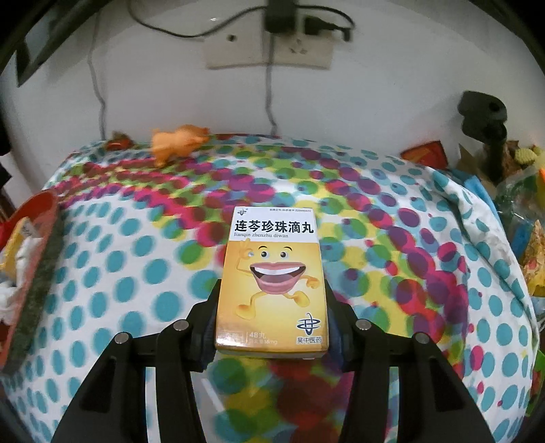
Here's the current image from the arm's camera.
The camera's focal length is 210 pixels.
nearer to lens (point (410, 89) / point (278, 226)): Point (278, 226)
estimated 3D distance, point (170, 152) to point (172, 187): 60 millimeters
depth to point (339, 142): 282 millimeters
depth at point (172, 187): 218 millimeters
